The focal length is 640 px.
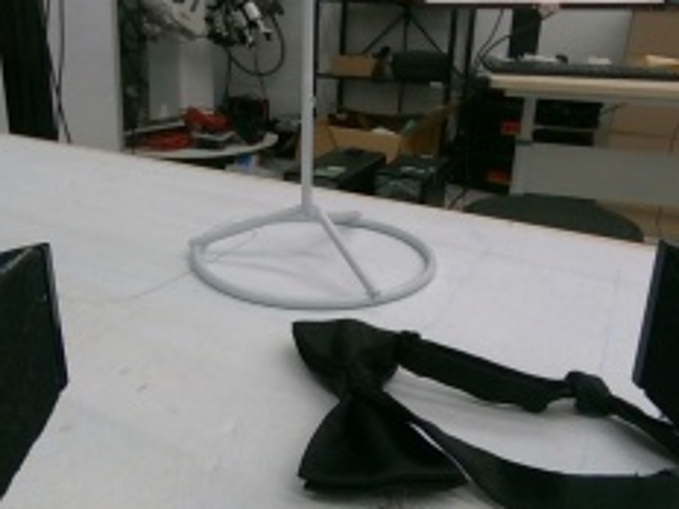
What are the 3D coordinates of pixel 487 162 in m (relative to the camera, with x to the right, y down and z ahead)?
(0.677, -0.429, 3.017)

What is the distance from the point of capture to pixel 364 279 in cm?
31.1

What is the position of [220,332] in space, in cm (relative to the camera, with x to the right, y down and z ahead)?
(-5.2, 3.4, 27.7)

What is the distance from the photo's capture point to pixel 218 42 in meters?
3.039

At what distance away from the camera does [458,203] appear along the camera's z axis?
275.5 cm

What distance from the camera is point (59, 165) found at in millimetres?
541

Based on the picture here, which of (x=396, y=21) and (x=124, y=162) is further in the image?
(x=396, y=21)

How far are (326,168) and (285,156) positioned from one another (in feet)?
5.273

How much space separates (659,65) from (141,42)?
7.801ft

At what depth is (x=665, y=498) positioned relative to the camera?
18.3cm

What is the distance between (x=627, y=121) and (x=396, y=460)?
2.414m

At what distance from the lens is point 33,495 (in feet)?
0.586

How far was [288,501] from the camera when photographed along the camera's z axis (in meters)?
0.185

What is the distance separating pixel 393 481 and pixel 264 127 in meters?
3.387

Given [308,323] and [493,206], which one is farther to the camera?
[493,206]

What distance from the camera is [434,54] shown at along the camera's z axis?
300.9cm

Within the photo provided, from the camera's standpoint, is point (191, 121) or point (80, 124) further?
point (191, 121)

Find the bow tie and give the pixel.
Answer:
(458,428)
